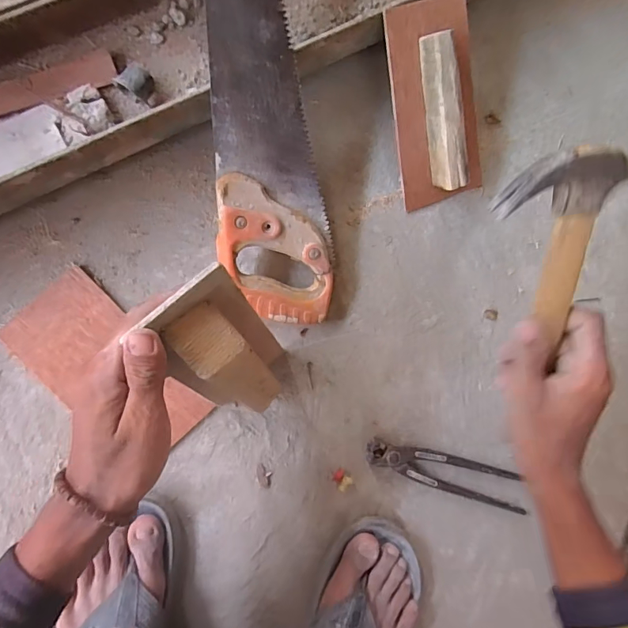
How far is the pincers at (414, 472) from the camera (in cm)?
49.4
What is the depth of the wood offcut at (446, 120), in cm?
44.0
